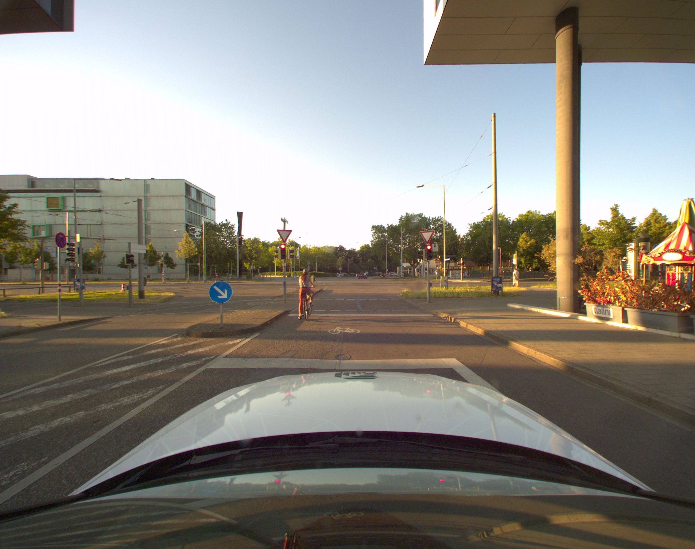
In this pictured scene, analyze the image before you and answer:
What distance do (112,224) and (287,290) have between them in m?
73.8

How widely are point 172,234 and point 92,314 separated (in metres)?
68.3

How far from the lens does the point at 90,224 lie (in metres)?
68.2

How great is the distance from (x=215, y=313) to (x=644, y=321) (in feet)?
44.1

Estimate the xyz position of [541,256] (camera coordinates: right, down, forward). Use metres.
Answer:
(7.48, -0.62, 10.29)

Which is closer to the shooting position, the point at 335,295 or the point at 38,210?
the point at 335,295

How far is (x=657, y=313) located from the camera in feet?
19.2

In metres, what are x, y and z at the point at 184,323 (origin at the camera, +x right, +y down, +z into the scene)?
(-5.58, 1.67, 8.62)

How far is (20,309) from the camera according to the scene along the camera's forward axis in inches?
510

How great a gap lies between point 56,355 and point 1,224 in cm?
3075

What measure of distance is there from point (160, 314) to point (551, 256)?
54.2ft

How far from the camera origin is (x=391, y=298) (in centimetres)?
1655

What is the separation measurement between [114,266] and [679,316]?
94.1 meters

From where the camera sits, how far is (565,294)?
9.29 metres

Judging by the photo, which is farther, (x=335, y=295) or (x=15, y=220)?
(x=15, y=220)

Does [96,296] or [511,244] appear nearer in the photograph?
[96,296]

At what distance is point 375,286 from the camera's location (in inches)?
1118

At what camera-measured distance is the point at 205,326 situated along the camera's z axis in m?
7.16

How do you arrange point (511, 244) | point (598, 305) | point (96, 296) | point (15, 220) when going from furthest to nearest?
point (511, 244)
point (15, 220)
point (96, 296)
point (598, 305)

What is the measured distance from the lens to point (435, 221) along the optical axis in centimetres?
6811

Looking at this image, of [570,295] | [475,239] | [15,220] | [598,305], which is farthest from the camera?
[475,239]

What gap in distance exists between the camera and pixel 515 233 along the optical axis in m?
63.5

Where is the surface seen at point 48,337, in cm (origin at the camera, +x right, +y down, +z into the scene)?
(-856, 179, 733)
